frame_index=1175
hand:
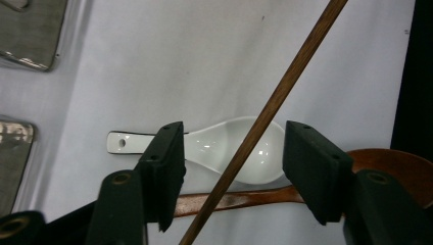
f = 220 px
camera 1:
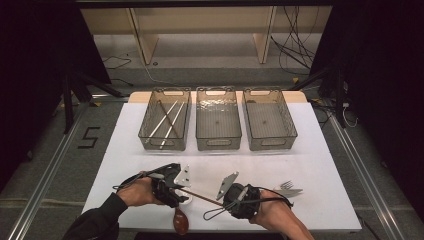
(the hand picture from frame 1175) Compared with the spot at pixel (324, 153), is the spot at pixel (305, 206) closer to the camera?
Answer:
no
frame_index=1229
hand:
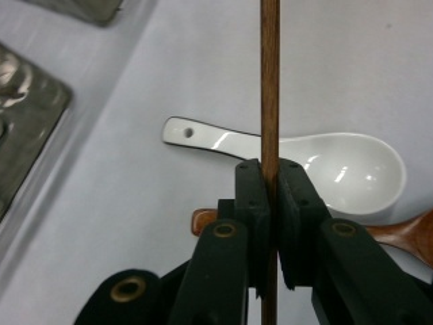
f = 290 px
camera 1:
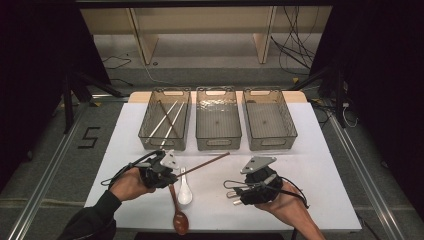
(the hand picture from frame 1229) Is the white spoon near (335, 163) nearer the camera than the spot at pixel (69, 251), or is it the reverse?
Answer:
white spoon near (335, 163)
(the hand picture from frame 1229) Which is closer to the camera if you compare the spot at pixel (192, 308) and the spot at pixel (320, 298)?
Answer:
spot at pixel (192, 308)
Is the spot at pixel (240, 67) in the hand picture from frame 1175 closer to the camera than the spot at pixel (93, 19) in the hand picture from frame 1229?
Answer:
yes
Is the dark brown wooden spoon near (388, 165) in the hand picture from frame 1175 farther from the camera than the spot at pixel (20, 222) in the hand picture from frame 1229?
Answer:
no
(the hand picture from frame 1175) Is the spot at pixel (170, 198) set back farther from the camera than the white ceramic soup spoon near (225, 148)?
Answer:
no
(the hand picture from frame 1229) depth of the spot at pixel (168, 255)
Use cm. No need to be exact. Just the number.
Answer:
17
